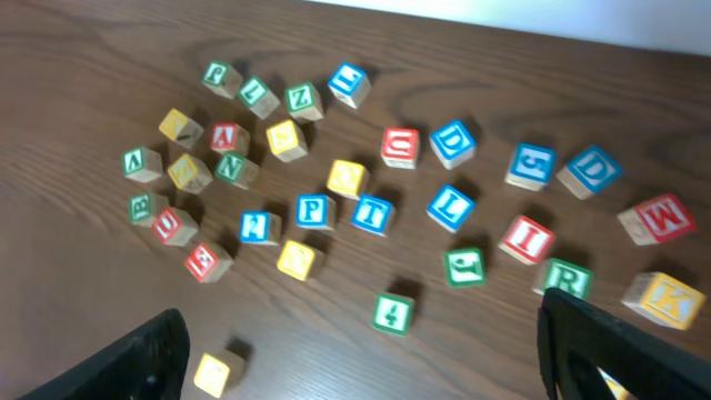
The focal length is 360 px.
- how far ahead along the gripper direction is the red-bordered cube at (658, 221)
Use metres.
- 0.171 metres.
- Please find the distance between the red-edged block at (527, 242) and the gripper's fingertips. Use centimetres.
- It's 24.6 centimetres.
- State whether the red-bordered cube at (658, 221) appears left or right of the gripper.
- From what I can see, right.
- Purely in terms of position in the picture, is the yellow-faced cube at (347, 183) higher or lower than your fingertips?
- The yellow-faced cube at (347, 183) is higher in the picture.
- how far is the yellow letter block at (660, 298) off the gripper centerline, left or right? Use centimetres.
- Estimate: 22.6 centimetres right.
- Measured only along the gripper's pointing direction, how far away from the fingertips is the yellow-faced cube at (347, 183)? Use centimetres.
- About 25.0 centimetres.
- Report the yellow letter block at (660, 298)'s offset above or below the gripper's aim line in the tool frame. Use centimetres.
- The gripper should go 10.5 centimetres down.
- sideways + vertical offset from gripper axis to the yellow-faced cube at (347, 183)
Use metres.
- Go 0.006 metres left and 0.060 metres down.
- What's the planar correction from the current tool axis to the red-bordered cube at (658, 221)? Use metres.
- Go 0.233 metres right and 0.058 metres down.
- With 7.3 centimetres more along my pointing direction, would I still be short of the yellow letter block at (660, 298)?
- yes
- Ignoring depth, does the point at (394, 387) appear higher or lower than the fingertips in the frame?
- In the frame, the point at (394, 387) appears lower than the fingertips.
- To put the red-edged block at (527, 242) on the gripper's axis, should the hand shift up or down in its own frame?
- It's down.
